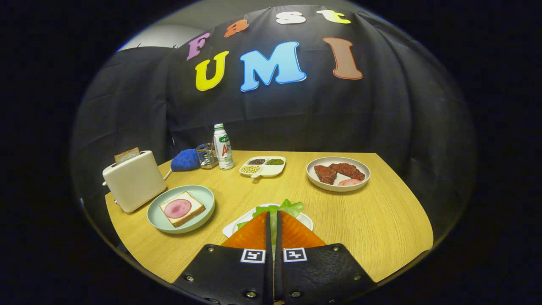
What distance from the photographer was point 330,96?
53.4 cm

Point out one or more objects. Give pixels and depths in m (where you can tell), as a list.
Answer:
- pale plate (203, 194): 0.336 m
- wooden bench (381, 220): 0.192 m
- white tray (305, 220)
- leafy greens (284, 208)
- toaster (134, 181)
- bread slice (126, 155)

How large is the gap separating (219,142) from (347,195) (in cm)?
48.2

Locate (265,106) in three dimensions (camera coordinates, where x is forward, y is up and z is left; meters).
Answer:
(0.650, 0.294, 0.051)

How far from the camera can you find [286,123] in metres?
0.656

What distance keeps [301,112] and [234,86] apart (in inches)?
16.54

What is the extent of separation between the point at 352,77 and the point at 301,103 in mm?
299

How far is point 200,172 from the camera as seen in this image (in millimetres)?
541

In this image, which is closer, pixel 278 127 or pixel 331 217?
pixel 331 217

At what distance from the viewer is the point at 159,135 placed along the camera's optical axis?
922 mm

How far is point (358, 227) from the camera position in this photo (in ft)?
0.652

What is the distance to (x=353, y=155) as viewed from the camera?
0.558m

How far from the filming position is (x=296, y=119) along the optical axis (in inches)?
24.79

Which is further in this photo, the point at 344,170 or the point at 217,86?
the point at 217,86

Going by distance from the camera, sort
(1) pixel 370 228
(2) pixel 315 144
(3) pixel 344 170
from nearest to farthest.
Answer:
(1) pixel 370 228 < (3) pixel 344 170 < (2) pixel 315 144

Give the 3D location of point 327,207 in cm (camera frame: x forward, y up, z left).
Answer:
(28.1, -12.9, -11.8)

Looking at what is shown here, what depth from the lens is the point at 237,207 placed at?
317 mm

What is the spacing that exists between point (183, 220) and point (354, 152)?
737 millimetres
